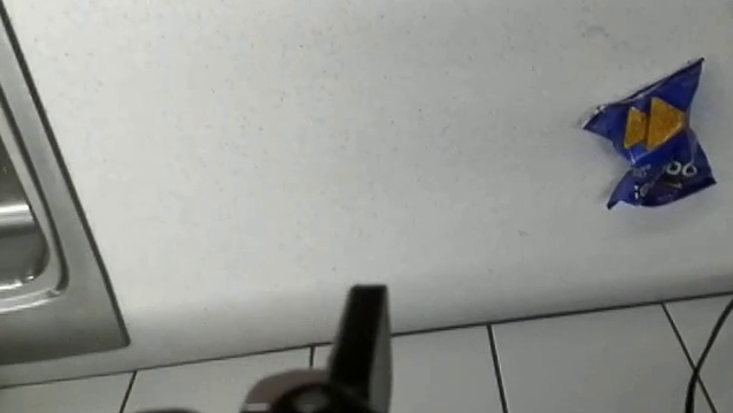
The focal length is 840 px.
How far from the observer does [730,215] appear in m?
0.88

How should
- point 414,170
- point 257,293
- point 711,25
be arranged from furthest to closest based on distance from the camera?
point 257,293 > point 414,170 > point 711,25

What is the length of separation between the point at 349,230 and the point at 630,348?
0.33 meters

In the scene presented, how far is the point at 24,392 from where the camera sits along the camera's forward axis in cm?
97.3

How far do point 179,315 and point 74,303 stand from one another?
10.9 cm

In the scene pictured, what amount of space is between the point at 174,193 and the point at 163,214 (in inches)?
1.09

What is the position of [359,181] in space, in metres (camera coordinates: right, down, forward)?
(-0.006, -0.026, 0.857)

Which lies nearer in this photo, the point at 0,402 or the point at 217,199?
the point at 217,199

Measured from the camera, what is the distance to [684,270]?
91.0cm

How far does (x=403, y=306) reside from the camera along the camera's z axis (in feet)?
3.08

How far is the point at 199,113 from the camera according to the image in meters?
0.82

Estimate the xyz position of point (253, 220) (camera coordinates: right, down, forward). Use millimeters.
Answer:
(-115, 14, 882)

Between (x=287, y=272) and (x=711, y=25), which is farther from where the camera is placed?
(x=287, y=272)

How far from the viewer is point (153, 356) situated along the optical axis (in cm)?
97.1

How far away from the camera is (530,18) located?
0.77 m

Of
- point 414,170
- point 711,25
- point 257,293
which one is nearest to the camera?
point 711,25

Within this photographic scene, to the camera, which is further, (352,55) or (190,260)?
(190,260)

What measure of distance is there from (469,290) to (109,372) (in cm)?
41.5

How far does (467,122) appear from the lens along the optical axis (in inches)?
32.37

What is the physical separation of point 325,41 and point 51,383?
0.51 m

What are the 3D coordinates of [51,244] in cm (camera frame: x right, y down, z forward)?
(-32.0, 3.9, 89.8)

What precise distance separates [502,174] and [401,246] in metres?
0.14

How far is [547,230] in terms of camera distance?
88.6 cm
